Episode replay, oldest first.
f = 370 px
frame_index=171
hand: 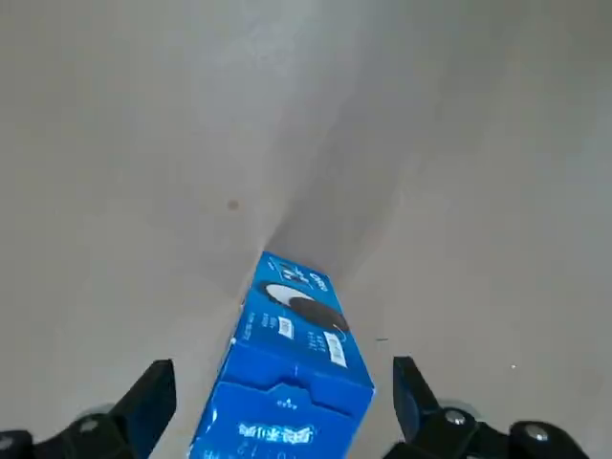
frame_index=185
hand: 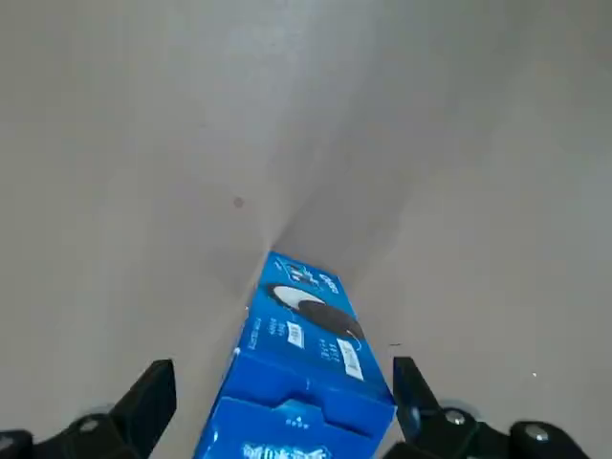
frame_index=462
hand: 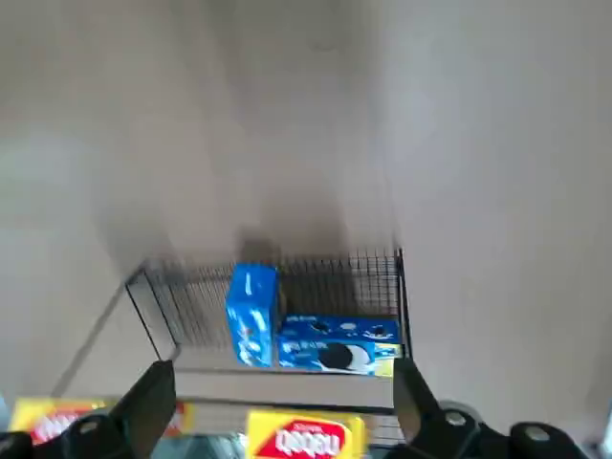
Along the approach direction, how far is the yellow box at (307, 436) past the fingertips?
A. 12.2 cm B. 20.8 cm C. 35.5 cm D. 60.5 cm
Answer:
A
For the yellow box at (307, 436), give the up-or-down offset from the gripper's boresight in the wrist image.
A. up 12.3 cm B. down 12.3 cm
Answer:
B
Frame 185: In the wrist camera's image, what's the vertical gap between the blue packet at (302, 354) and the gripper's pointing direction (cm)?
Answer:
Up 1.0 cm.
